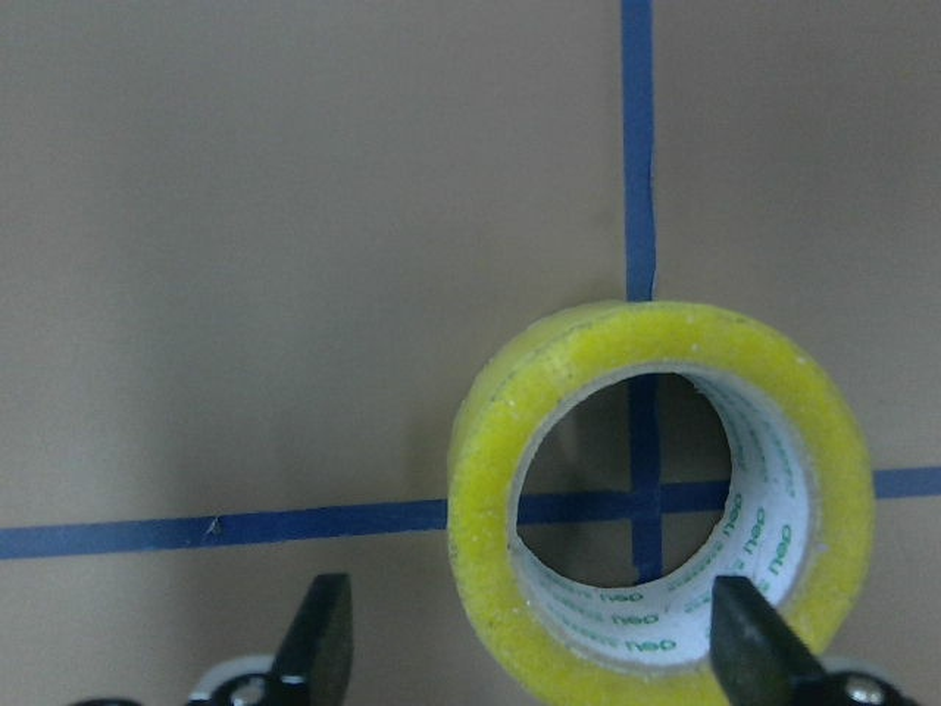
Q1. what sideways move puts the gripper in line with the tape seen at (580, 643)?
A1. 0.015 m right

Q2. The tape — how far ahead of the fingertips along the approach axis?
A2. 0.015 m

